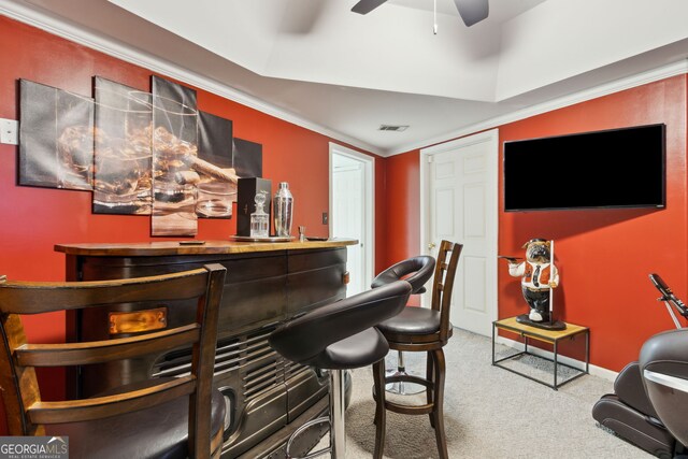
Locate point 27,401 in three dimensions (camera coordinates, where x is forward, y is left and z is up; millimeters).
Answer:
(590, 588, -319)

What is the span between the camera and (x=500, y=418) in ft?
6.70

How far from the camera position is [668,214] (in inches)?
91.6

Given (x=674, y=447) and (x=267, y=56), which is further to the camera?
(x=267, y=56)

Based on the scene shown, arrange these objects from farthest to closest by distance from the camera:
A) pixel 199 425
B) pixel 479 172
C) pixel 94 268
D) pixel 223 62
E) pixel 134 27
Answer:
pixel 479 172 → pixel 223 62 → pixel 134 27 → pixel 94 268 → pixel 199 425

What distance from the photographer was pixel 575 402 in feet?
7.34

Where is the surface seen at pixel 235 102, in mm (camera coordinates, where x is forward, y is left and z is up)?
(2777, 945, 1109)

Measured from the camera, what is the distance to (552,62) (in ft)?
8.39

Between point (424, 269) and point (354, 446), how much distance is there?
42.1 inches

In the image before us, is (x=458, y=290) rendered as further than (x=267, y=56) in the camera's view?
Yes

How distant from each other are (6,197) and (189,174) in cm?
99

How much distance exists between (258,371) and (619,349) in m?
2.83

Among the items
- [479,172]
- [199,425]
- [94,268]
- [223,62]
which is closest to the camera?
[199,425]

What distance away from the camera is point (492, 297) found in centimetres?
346

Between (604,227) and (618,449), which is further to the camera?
(604,227)

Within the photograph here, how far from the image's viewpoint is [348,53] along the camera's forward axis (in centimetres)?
256

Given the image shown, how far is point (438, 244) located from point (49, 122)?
12.7 feet

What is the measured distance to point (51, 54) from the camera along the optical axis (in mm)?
1754

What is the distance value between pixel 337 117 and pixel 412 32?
1123mm

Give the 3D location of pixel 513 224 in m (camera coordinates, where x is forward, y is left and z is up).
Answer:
(3.28, -1.75, 0.06)

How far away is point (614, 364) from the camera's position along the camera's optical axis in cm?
257

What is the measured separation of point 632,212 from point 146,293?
10.7ft

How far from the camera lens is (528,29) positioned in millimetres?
2645
